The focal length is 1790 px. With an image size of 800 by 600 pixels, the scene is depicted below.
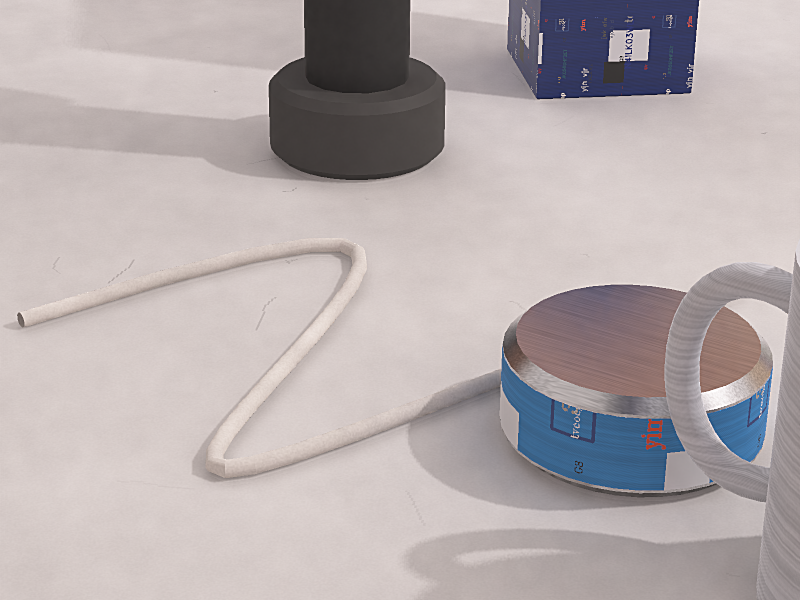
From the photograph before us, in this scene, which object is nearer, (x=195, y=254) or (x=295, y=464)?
(x=295, y=464)

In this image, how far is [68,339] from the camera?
2.083ft

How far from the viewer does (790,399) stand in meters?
0.460

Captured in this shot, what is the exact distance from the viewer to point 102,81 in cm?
88.1

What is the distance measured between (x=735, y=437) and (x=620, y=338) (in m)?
0.049

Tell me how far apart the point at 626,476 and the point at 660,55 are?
0.370m

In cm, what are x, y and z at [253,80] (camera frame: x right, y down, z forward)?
(-7.3, -10.9, 88.4)

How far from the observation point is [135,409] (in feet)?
1.938

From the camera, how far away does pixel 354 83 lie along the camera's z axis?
30.07 inches

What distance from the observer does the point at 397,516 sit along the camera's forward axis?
53.5cm

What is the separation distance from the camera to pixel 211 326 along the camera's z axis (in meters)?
0.645

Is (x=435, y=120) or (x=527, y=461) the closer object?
(x=527, y=461)

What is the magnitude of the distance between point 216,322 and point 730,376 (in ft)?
0.651

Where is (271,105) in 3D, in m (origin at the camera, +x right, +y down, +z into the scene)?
(-0.056, -0.085, 0.780)

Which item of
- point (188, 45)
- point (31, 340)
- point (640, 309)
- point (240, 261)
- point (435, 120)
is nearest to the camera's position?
point (640, 309)

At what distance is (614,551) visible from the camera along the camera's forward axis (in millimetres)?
519

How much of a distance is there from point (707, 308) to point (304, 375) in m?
0.171
